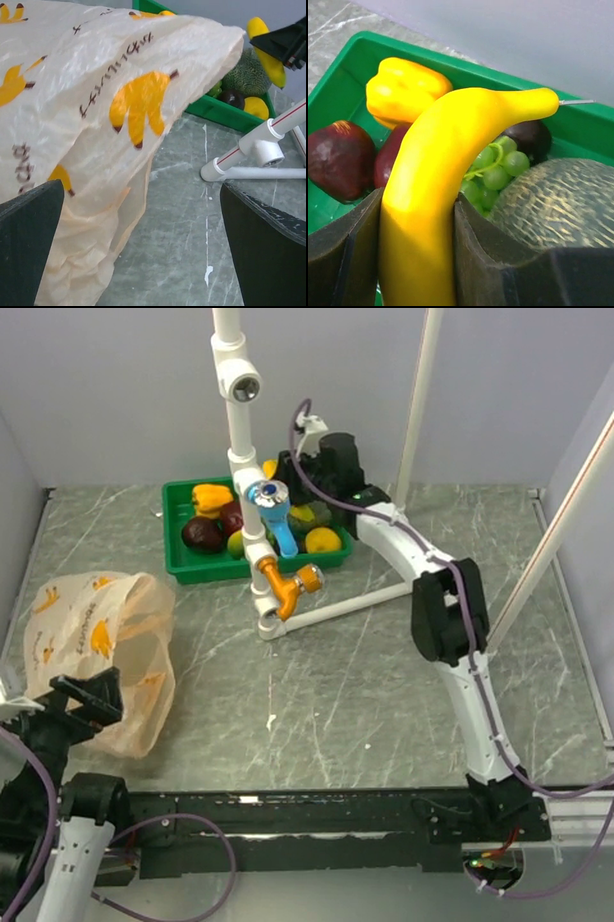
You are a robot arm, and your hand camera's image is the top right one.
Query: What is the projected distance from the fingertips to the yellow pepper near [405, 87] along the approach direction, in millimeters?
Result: 151 mm
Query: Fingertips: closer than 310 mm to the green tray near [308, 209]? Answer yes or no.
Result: yes
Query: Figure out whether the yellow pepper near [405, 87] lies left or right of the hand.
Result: left
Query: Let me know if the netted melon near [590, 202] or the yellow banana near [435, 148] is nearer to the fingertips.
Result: the yellow banana
